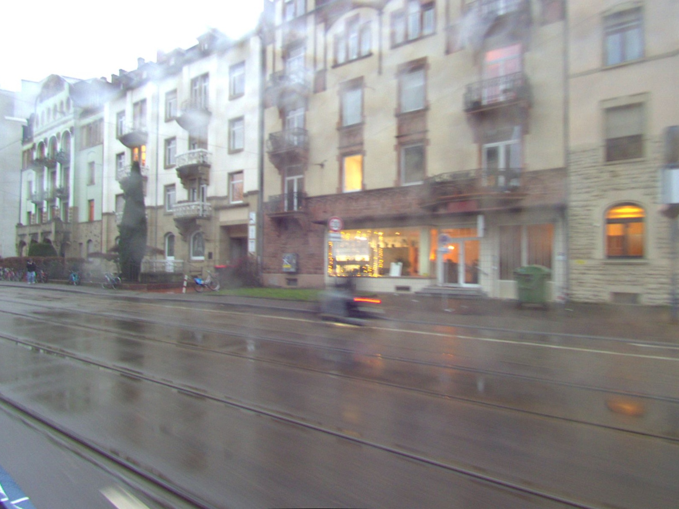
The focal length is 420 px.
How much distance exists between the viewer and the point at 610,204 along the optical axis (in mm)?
15891

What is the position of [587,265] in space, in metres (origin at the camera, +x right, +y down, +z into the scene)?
(9.23, 0.40, 16.21)

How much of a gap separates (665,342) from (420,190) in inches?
466

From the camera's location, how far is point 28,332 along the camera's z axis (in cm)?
887

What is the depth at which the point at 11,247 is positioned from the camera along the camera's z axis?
173 feet

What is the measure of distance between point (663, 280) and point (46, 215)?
50.5 m

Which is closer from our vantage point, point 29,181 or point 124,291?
point 124,291

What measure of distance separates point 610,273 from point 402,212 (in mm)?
8713

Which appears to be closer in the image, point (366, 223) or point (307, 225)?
point (366, 223)

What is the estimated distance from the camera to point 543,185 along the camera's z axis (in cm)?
1710

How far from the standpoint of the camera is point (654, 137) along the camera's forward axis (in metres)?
15.3

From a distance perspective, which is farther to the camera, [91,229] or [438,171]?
[91,229]

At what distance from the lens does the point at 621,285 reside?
15587 mm

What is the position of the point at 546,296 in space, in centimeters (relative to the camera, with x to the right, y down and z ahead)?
(660, 130, 1386)

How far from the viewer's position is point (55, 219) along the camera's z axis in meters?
38.4

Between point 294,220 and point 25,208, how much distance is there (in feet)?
135

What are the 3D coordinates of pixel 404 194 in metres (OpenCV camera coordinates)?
(3.11, -2.82, 20.43)

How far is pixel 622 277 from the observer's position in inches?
613

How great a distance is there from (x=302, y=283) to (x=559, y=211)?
13.2 meters

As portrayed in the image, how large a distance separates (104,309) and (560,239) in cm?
1695

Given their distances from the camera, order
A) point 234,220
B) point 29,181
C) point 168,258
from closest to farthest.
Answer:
point 234,220 → point 168,258 → point 29,181

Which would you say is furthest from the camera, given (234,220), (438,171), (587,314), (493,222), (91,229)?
(91,229)

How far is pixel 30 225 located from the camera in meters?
47.6
